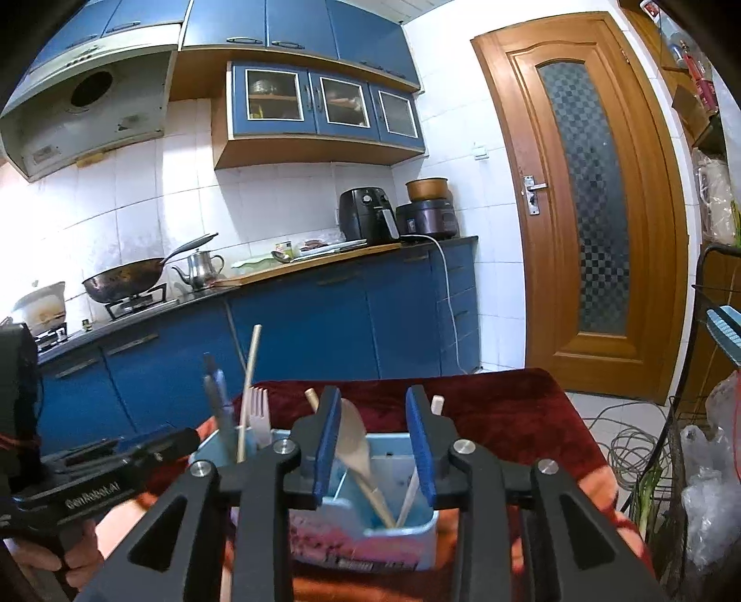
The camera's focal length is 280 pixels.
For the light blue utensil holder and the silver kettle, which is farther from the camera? The silver kettle.
